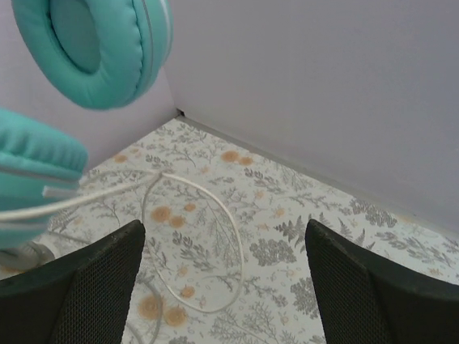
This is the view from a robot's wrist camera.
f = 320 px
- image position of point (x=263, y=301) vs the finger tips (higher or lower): lower
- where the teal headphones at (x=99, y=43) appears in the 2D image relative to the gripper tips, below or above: above
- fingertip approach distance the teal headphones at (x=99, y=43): 7.2 cm
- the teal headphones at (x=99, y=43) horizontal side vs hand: left
